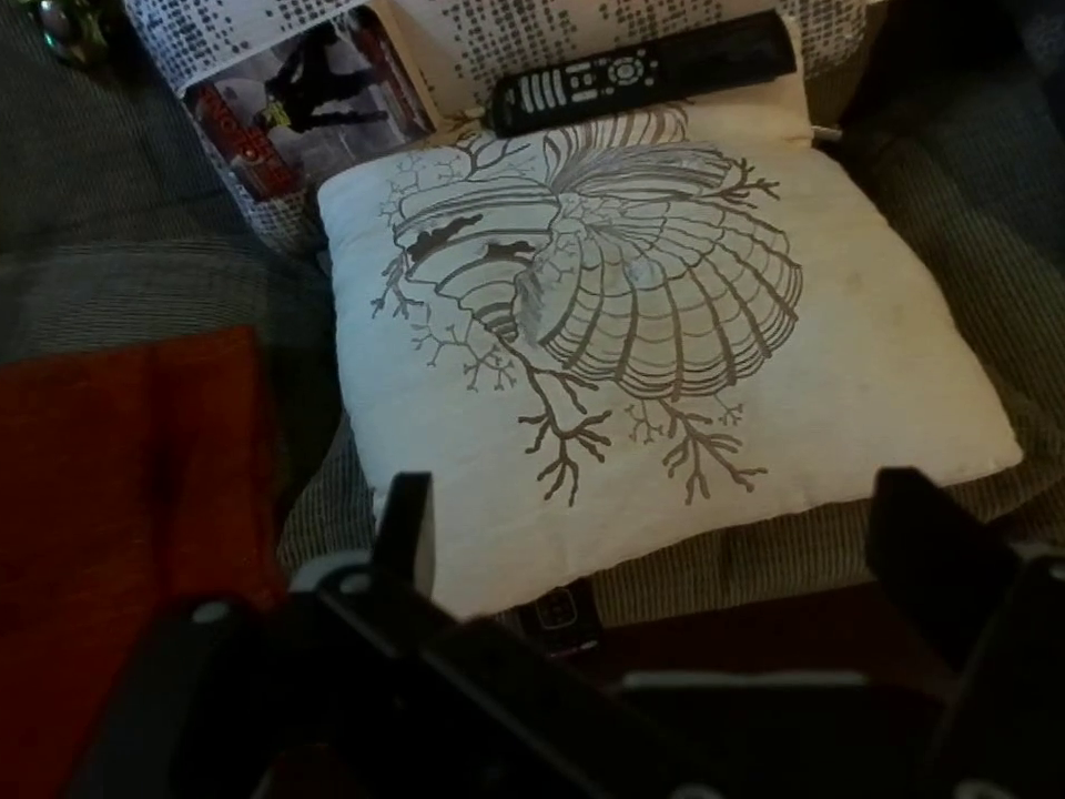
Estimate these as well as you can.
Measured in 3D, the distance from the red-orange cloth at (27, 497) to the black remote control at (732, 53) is 24.7 inches.
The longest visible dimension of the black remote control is 9.3 inches.
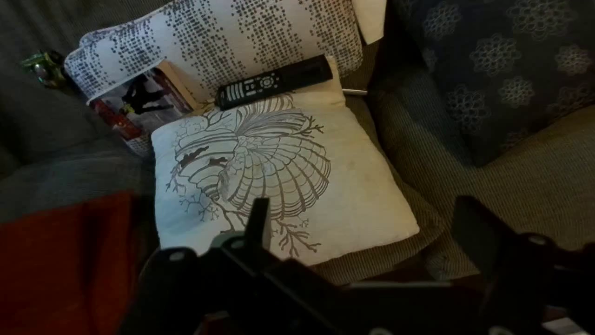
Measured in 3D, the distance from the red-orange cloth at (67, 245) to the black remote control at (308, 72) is 22.0 inches.
